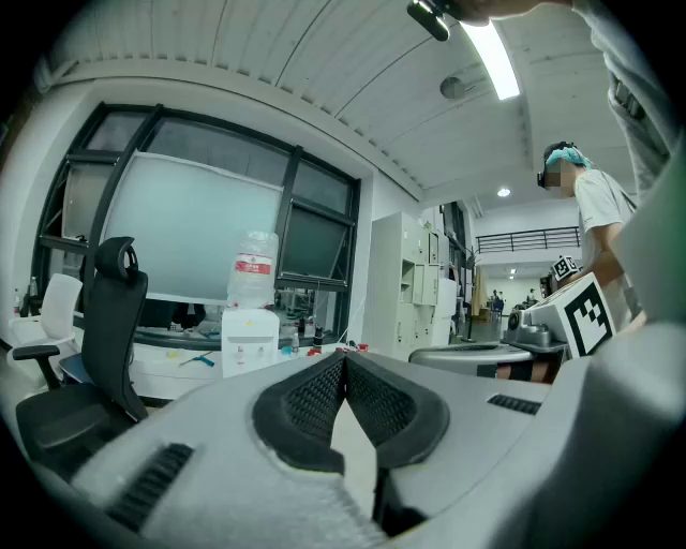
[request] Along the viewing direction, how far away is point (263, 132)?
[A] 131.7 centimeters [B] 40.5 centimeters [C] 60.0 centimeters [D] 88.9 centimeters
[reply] [A]
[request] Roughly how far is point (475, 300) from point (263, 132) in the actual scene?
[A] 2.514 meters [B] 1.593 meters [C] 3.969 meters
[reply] [C]
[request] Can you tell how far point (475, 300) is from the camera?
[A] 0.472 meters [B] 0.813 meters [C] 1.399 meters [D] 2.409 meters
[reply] [D]
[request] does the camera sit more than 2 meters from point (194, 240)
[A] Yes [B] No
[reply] [B]
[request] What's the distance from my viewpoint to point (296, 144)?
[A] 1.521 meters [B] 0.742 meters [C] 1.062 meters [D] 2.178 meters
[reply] [A]
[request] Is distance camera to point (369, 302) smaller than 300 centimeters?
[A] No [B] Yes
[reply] [B]
